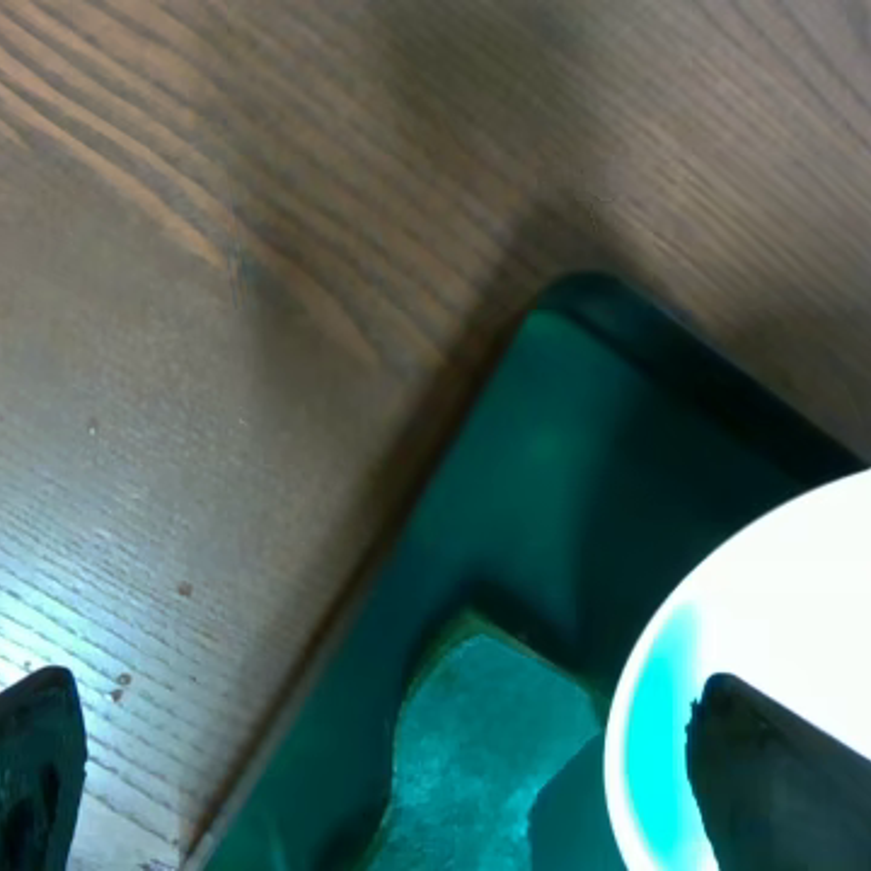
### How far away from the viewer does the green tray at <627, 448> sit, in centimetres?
30.9 centimetres

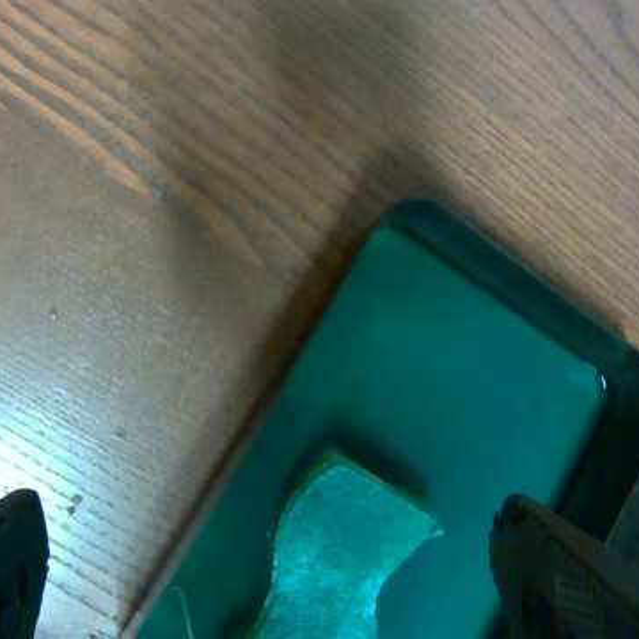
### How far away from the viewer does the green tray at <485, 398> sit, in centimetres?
31.4 centimetres

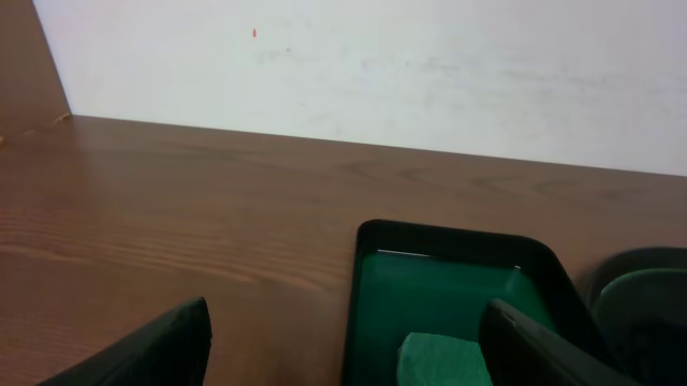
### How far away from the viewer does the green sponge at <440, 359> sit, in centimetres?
23.6 centimetres

